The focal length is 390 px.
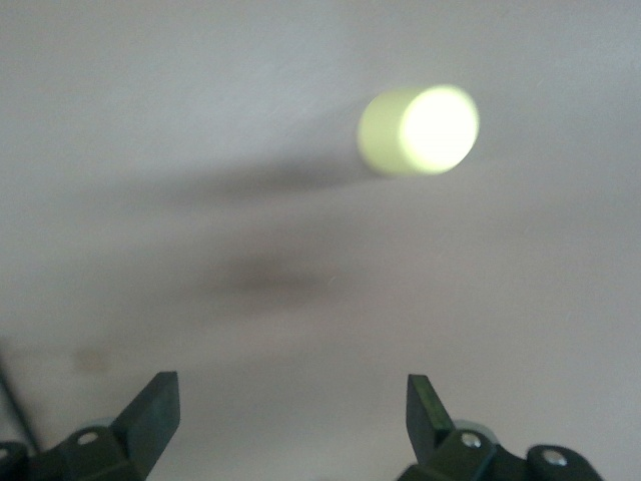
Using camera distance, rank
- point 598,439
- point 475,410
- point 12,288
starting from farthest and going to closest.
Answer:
point 598,439, point 475,410, point 12,288

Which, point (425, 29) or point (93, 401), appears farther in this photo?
point (93, 401)

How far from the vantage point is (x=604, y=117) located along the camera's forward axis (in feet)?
1.219

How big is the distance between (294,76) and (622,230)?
372 mm

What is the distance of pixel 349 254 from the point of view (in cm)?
36.9

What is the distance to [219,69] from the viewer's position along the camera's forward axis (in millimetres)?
314

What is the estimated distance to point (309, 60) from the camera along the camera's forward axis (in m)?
0.322

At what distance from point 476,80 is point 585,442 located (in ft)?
1.477

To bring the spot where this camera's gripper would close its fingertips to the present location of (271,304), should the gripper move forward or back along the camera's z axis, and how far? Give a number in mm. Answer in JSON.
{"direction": "forward", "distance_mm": 206}

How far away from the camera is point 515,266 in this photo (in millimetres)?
398

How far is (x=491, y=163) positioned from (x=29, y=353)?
46.1 centimetres

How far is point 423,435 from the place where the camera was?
0.410ft

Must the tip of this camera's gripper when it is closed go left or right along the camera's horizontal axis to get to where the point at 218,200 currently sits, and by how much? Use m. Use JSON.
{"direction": "left", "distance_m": 0.080}

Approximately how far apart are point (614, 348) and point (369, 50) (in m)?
0.428

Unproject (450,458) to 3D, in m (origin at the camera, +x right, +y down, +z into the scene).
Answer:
(0.032, 0.055, 0.098)

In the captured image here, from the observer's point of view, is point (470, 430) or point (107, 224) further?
point (107, 224)

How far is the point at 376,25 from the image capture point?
32.3cm

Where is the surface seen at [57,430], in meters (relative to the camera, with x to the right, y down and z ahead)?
(-0.256, 0.182, 0.370)

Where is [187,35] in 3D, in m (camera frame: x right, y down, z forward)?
(-0.107, -0.163, 0.304)

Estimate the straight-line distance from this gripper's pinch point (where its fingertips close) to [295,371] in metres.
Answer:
0.239

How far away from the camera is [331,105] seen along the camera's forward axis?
333mm

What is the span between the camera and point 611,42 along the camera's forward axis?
0.355 metres

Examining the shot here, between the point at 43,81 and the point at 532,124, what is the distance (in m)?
0.420

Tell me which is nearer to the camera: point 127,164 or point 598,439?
point 127,164

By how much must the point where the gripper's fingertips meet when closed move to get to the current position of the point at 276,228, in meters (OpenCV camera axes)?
(-0.031, -0.072, 0.189)

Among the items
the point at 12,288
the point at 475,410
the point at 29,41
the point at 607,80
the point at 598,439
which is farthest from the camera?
the point at 598,439

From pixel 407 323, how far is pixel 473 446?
0.983 feet
